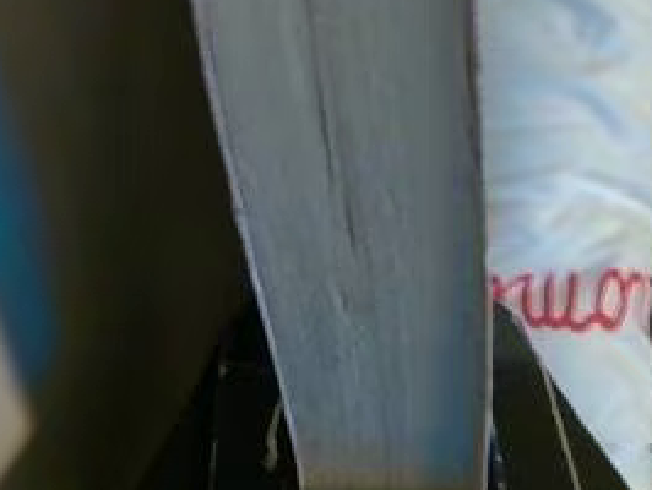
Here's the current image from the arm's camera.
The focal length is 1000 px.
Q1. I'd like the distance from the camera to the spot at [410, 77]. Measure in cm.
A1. 5.9 cm

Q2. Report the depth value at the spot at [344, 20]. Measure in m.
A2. 0.057 m

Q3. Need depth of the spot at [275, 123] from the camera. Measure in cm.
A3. 5.9 cm

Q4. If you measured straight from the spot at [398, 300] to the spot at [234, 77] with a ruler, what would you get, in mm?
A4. 18 mm

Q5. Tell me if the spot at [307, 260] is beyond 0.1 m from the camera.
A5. Nope

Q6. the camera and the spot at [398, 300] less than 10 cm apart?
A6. Yep

